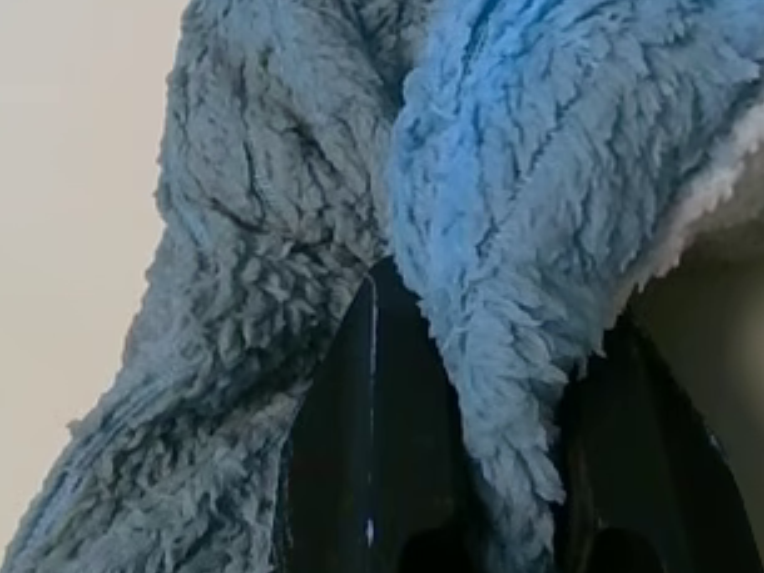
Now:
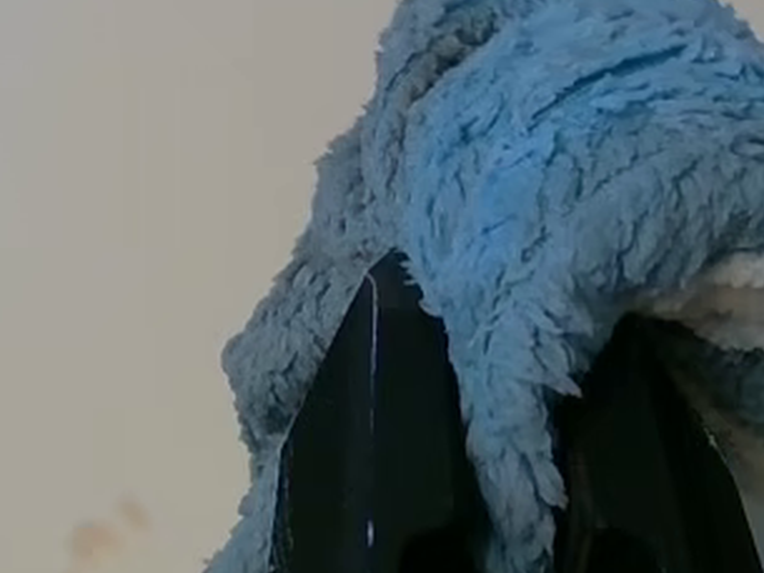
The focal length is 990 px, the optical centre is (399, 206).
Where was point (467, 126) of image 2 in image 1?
moved
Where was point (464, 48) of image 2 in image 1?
moved
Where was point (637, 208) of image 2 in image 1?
moved
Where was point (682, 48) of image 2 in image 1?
moved
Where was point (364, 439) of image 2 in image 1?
on the gripper
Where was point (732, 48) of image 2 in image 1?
moved
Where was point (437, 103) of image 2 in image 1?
moved
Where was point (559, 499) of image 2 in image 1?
on the gripper
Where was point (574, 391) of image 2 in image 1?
on the gripper
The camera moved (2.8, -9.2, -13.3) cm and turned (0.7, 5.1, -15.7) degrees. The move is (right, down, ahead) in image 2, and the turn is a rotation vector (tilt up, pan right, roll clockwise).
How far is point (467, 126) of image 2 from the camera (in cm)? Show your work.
In image 1: it moved, so can't triangulate
Depth by eye ≈ 10.7 cm
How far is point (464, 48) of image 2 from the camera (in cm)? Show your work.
In image 1: it moved, so can't triangulate
Depth by eye ≈ 11.8 cm
